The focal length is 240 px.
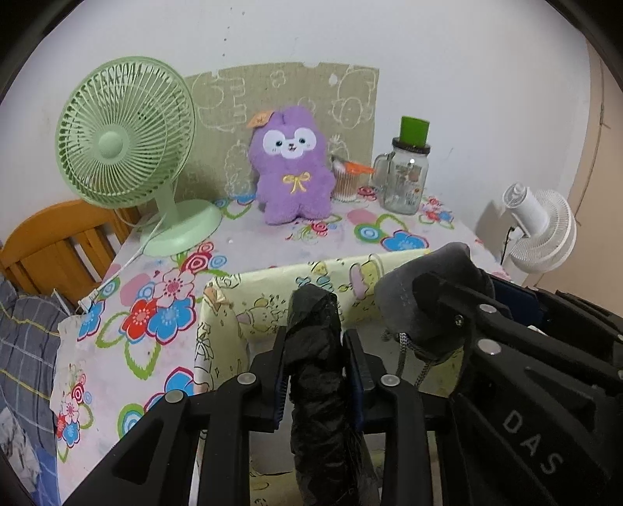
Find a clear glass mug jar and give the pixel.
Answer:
(405,183)

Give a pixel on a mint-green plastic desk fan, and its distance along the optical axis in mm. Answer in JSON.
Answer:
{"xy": [125, 156], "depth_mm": 193}

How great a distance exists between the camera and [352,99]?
0.387 m

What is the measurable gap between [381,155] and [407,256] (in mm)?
300

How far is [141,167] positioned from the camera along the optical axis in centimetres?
21.8

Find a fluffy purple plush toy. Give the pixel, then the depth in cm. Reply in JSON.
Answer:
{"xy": [292, 171], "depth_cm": 36.1}

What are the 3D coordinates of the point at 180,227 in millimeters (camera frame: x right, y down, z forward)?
(-234, -77, 367)

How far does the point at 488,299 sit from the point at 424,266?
0.052m

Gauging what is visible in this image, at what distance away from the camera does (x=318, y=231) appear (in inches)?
15.31

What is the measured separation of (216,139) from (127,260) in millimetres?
290

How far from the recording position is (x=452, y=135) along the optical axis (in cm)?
45.5

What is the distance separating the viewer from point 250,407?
0.214 feet

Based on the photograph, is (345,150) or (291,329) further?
(345,150)

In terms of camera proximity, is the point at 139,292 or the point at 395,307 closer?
the point at 395,307

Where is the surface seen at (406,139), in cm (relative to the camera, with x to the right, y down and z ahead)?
(16.0, -22.9, 34.7)

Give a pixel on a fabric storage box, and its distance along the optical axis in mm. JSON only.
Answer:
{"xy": [249, 308], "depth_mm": 192}

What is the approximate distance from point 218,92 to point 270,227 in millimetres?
294

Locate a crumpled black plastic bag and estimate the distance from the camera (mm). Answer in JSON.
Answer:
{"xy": [317, 374], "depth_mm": 81}

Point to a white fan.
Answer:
[541, 230]

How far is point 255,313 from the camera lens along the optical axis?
197 mm

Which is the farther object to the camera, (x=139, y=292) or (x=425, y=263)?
(x=139, y=292)

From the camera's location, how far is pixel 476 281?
11.0cm

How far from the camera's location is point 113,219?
399 mm
